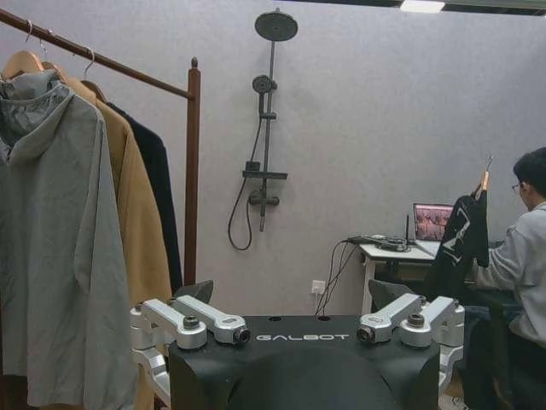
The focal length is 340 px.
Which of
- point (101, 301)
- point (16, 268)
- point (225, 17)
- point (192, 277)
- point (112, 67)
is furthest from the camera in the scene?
point (225, 17)

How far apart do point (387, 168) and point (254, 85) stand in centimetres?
98.3

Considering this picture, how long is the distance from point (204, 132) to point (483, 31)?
1.847 metres

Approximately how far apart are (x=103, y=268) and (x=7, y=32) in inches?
90.13

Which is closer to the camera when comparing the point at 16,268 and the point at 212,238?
the point at 16,268

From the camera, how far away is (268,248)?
2217 mm

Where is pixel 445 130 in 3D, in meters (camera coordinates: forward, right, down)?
(2.144, 1.086, -0.505)

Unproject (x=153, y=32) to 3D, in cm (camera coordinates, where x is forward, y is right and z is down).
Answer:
(207.7, -76.3, -109.6)

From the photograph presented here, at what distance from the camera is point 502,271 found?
1245 millimetres

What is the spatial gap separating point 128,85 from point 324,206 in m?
1.460

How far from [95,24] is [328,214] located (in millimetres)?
1892

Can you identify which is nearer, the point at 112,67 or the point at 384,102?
the point at 112,67

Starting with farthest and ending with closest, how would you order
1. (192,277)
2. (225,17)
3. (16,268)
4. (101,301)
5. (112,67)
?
(225,17)
(192,277)
(112,67)
(16,268)
(101,301)

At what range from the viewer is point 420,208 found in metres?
2.014

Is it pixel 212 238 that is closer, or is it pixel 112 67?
pixel 112 67

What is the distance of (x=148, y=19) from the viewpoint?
81.44 inches

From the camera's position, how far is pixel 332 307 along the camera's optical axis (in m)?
2.224

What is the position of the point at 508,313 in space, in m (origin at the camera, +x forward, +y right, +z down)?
(1.271, 0.882, 0.398)

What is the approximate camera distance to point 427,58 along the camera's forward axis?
209.8 cm

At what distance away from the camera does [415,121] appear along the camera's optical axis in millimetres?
2139

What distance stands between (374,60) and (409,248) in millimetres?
1182

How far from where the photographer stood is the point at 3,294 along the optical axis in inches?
29.84

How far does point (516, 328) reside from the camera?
1244 millimetres
